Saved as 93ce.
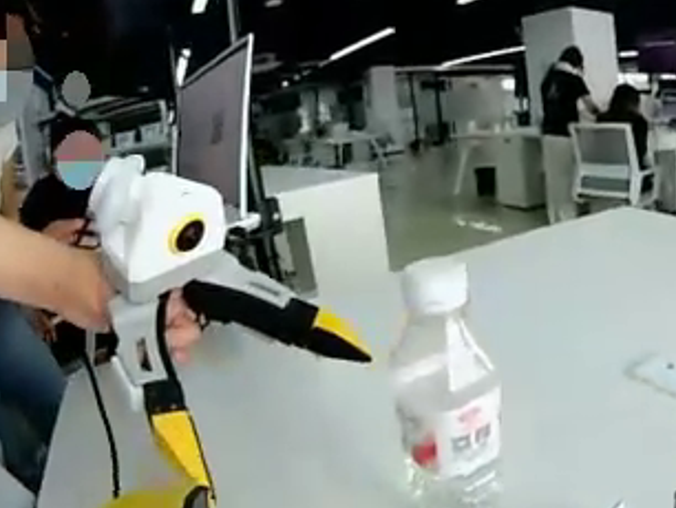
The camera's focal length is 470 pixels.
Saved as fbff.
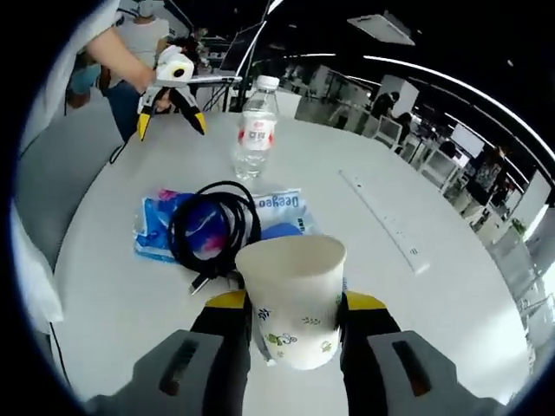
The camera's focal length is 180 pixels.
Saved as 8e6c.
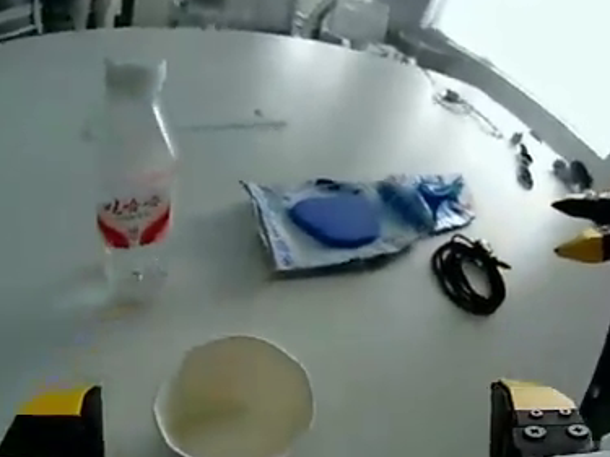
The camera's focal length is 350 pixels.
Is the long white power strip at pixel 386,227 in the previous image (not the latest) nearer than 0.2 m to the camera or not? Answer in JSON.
{"answer": false}
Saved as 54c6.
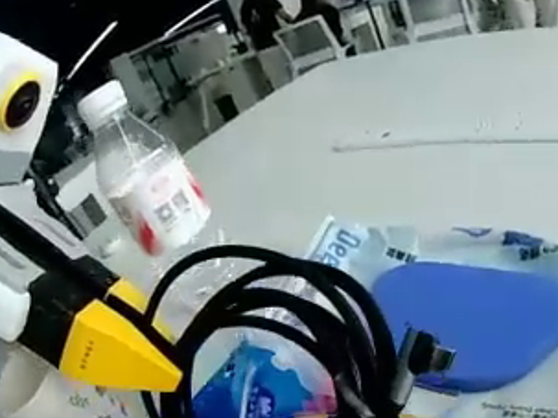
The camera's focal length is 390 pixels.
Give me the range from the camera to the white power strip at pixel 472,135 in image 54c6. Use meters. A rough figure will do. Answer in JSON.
{"answer_m": 0.3}
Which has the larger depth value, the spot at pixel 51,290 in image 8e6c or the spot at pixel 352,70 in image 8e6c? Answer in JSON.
{"answer": "spot at pixel 352,70 in image 8e6c"}
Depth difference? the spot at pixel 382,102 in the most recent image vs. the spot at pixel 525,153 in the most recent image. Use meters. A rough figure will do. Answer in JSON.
{"answer_m": 0.3}
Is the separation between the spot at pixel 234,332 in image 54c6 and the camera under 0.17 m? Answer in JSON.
{"answer": false}
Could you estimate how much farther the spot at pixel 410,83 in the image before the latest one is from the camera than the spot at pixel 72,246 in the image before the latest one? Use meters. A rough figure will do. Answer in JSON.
{"answer_m": 0.8}
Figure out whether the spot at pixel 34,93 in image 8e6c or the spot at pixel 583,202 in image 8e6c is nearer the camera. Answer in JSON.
{"answer": "spot at pixel 583,202 in image 8e6c"}
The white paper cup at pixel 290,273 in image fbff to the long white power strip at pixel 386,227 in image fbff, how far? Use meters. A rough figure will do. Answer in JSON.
{"answer_m": 0.3}
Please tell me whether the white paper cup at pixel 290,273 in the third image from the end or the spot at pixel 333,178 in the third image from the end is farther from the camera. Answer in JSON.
{"answer": "spot at pixel 333,178 in the third image from the end"}
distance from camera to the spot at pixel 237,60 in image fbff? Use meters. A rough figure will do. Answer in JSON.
{"answer_m": 0.5}
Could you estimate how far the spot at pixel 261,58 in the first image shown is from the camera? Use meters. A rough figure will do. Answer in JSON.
{"answer_m": 5.0}
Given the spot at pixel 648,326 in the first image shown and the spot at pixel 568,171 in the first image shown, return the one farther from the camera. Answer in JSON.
{"answer": "spot at pixel 568,171 in the first image shown"}
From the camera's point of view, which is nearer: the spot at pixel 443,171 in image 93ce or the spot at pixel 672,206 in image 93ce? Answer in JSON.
{"answer": "spot at pixel 672,206 in image 93ce"}
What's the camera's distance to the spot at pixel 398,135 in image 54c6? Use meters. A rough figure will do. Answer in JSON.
{"answer_m": 0.4}
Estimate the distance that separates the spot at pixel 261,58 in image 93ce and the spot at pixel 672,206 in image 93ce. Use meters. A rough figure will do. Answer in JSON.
{"answer_m": 4.5}
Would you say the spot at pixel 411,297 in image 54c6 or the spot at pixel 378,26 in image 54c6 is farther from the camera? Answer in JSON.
{"answer": "spot at pixel 378,26 in image 54c6"}
